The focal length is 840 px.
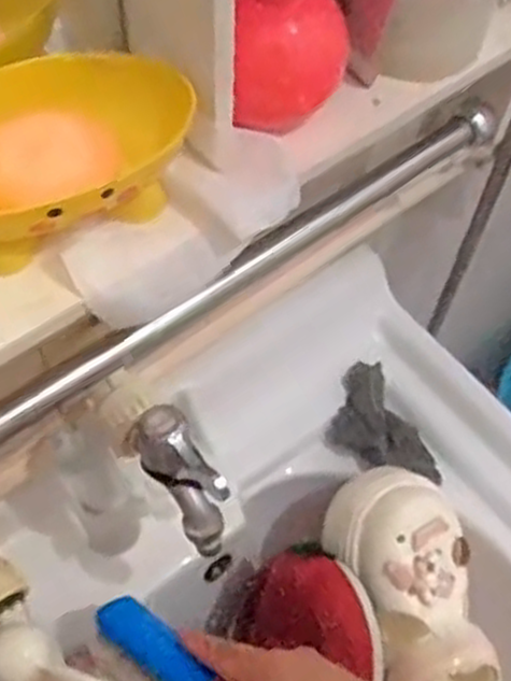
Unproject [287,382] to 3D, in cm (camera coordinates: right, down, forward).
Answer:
(2.8, 3.5, 71.4)

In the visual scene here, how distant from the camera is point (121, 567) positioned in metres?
0.633

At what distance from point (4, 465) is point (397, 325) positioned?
356 mm

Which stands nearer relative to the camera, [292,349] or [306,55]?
[306,55]

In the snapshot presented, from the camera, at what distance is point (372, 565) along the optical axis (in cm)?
59.2

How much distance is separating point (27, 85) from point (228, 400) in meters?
0.383

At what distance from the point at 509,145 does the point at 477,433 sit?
0.767ft

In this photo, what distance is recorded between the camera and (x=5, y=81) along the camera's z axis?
33.8 centimetres

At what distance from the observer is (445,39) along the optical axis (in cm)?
41.2

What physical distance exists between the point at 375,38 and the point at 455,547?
379mm

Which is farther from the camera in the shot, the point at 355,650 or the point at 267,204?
the point at 355,650

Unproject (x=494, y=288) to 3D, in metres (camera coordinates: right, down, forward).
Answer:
(0.382, -0.083, 1.328)

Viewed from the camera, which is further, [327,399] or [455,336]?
[455,336]

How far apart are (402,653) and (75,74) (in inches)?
17.56

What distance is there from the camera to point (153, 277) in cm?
36.6

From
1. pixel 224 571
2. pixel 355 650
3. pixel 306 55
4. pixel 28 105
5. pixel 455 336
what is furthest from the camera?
pixel 455 336

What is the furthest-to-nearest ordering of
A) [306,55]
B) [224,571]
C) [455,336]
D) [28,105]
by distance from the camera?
[455,336]
[224,571]
[306,55]
[28,105]

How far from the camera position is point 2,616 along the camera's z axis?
49.0cm

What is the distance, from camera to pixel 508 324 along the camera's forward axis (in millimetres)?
1353

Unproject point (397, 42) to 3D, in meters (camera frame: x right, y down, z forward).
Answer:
(0.071, -0.148, 0.408)

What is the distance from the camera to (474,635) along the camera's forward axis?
593mm

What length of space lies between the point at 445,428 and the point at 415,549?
13.3 centimetres

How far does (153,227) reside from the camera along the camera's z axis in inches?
14.56
